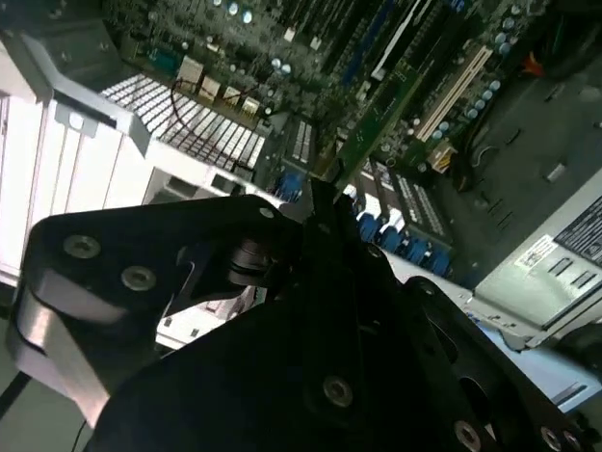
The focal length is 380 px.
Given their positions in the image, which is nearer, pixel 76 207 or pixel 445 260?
pixel 445 260

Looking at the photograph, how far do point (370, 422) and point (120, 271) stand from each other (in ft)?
0.175

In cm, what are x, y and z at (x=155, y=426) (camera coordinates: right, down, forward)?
(-2.1, 2.9, 5.5)

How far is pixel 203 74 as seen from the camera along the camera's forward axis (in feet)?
1.018

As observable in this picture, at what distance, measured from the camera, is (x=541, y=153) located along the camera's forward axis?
25.4 centimetres

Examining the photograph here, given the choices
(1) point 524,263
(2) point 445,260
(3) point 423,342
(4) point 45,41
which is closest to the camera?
(3) point 423,342

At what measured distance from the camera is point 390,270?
0.403 ft

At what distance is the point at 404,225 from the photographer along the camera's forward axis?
0.280 metres

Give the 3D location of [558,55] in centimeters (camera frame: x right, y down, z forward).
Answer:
(17.8, -11.8, 26.1)

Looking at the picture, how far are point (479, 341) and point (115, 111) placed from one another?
0.706 feet

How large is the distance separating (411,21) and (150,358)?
0.249 meters

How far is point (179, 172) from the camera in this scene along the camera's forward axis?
0.713 ft

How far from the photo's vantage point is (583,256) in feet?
0.774

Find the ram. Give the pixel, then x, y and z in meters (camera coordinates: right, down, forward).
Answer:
(379, 116), at (0.032, -0.045, 0.154)

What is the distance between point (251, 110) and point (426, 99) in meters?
0.153

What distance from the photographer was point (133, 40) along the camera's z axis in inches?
11.83

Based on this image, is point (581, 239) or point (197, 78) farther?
point (197, 78)

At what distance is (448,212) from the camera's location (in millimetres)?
323

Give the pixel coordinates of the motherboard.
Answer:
[284, 36]
